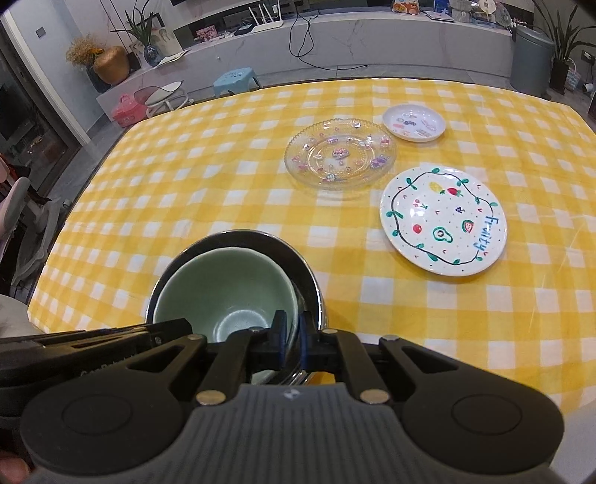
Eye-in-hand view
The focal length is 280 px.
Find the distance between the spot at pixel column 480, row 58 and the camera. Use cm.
102.2 centimetres
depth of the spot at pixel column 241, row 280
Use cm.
17.7 centimetres
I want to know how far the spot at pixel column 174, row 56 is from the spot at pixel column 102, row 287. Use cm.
185.3 centimetres
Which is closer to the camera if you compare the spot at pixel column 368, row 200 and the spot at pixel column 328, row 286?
the spot at pixel column 328, row 286
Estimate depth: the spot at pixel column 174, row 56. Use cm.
144.2 centimetres
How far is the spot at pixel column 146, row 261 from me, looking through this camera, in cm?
33.5 centimetres
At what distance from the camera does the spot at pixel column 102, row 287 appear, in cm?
33.4 centimetres
